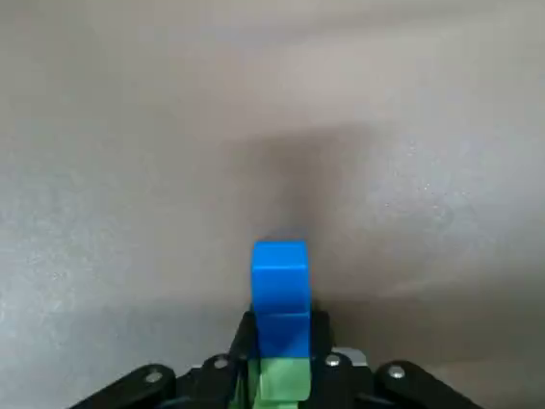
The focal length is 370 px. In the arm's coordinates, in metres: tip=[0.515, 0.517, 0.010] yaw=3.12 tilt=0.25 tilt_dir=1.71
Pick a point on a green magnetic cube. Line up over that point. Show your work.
Green magnetic cube: pixel (285, 375)
Spot straight below the gripper: (288, 327)
Offset right in the picture ≈ -0.001 m
Offset up in the picture ≈ -0.006 m
Picture right, in the arm's axes = (cos(yaw), sin(yaw)) = (cos(3.12), sin(3.12)) = (-1.000, 0.022)
Picture up, in the arm's axes = (-sin(yaw), cos(yaw)) = (-0.022, -1.000)
Move = offset right × picture right + offset up × picture up = -0.001 × (-1.000, 0.022) + (-0.006) × (-0.022, -1.000) = (0.001, 0.006) m
Goal = tip + move = (0.515, 0.517) + (0.001, 0.006) = (0.516, 0.523) m
Length of the move = √(0.001² + 0.006²) = 0.006 m
Already lined up (within 0.02 m)? 0.006 < 0.02, so yes
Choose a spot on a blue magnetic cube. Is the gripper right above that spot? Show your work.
Blue magnetic cube: pixel (283, 334)
Spot straight below the gripper: (288, 327)
Offset right in the picture ≈ -0.001 m
Offset up in the picture ≈ 0.011 m
Picture right, in the arm's axes = (cos(yaw), sin(yaw)) = (cos(3.12), sin(3.12)) = (-1.000, 0.022)
Picture up, in the arm's axes = (-sin(yaw), cos(yaw)) = (-0.022, -1.000)
Move = offset right × picture right + offset up × picture up = -0.001 × (-1.000, 0.022) + 0.011 × (-0.022, -1.000) = (0.001, -0.011) m
Goal = tip + move = (0.515, 0.517) + (0.001, -0.011) = (0.516, 0.506) m
Length of the move = √(0.001² + (-0.011)²) = 0.011 m
Lined up (within 0.02 m)? 0.011 < 0.02, so yes
